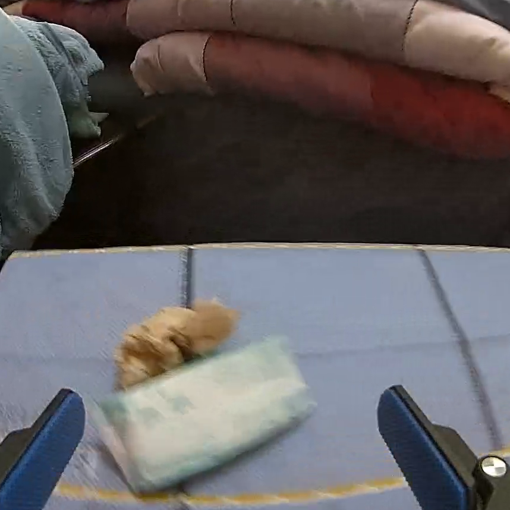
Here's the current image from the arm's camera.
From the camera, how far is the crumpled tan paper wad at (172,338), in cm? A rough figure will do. 16
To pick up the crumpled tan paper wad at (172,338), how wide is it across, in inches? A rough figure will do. 1
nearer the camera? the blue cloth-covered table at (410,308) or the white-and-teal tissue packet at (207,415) white-and-teal tissue packet
